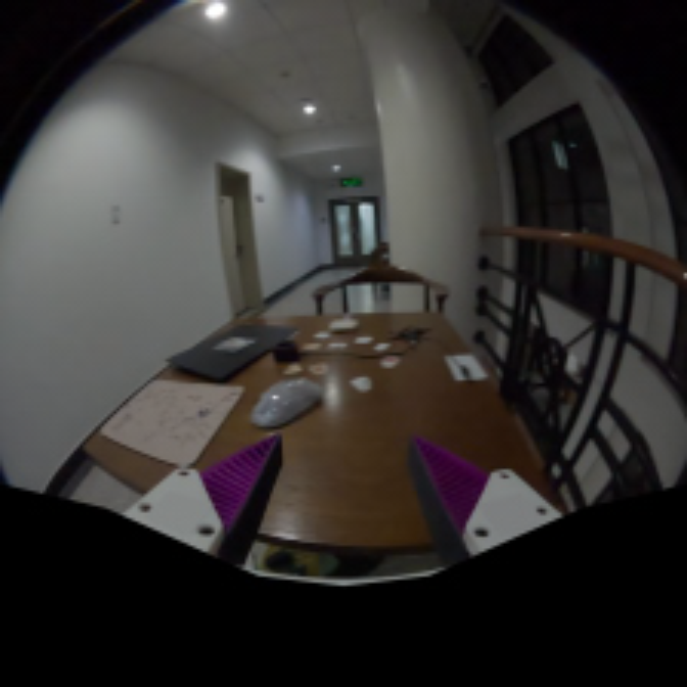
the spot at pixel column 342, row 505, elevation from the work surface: 0 cm.
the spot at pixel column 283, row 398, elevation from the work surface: 3 cm.
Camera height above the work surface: 25 cm.
